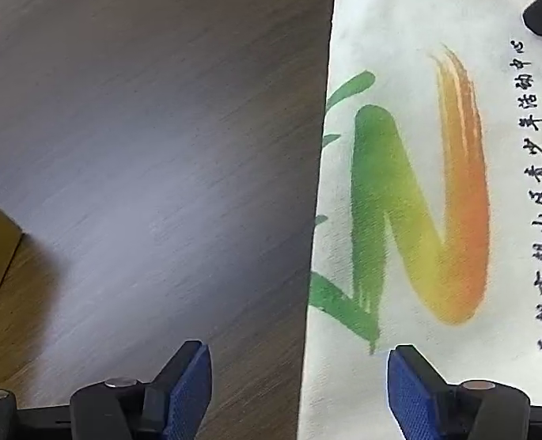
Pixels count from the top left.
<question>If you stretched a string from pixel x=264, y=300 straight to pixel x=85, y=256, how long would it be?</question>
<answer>I'd say 9.5 centimeters.</answer>
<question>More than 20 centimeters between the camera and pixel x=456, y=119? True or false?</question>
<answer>True.</answer>
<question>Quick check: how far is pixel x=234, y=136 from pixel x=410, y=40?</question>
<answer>Best guess: 9.9 centimeters.</answer>
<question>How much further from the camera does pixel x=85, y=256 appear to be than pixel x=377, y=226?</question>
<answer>By about 3.8 centimeters.</answer>
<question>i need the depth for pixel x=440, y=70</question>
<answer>It's 26.6 centimeters away.</answer>
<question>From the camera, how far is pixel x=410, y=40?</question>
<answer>It's roughly 27.9 centimeters from the lens.</answer>
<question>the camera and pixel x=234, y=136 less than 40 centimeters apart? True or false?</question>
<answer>True.</answer>
